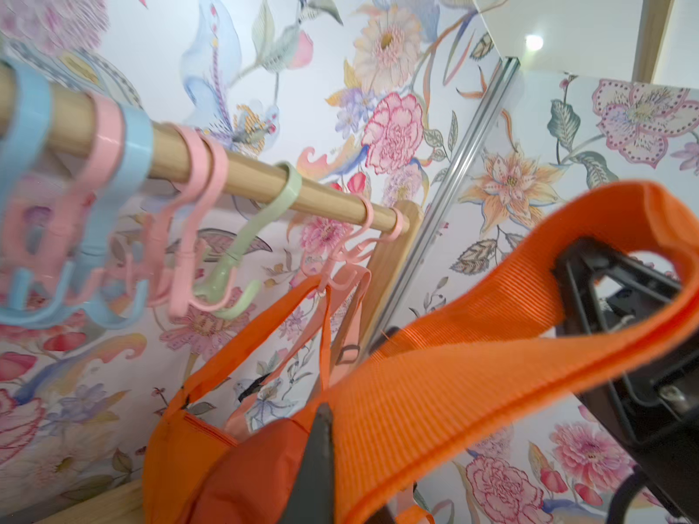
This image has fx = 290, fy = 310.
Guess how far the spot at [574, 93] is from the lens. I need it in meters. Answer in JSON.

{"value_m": 0.615}

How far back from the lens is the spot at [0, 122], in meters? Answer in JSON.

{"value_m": 0.108}

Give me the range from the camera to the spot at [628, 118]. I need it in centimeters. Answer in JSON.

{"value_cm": 56.2}

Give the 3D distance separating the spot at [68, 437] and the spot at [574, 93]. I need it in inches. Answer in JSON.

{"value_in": 41.2}

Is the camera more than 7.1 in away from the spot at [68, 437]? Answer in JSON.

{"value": true}

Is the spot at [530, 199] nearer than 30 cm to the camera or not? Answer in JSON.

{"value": false}

